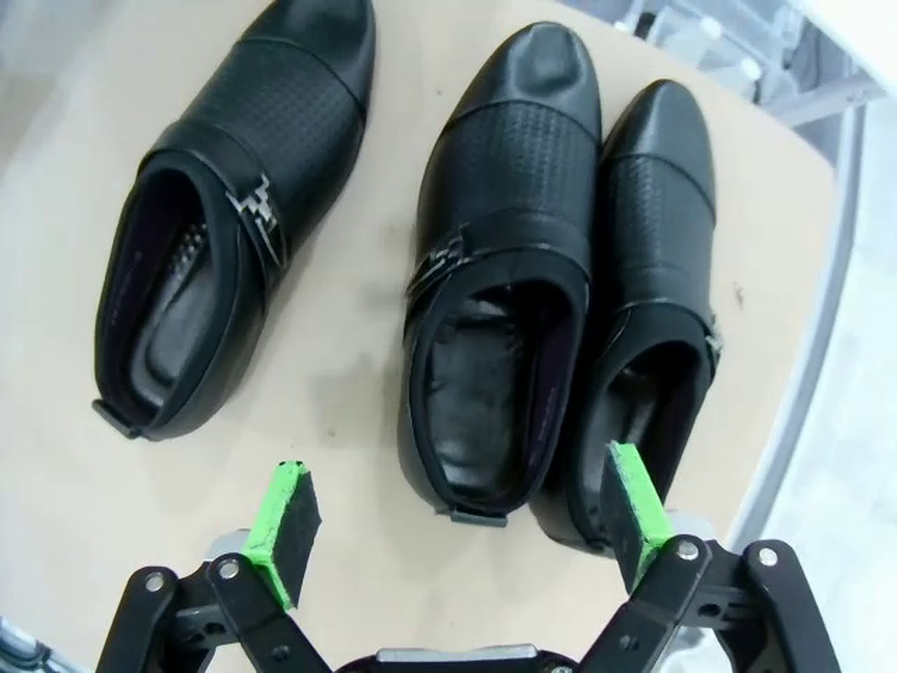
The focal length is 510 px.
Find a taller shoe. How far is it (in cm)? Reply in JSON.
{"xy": [499, 283], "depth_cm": 19.4}
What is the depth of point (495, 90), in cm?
24.4
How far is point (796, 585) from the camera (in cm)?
7.4
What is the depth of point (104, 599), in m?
0.29
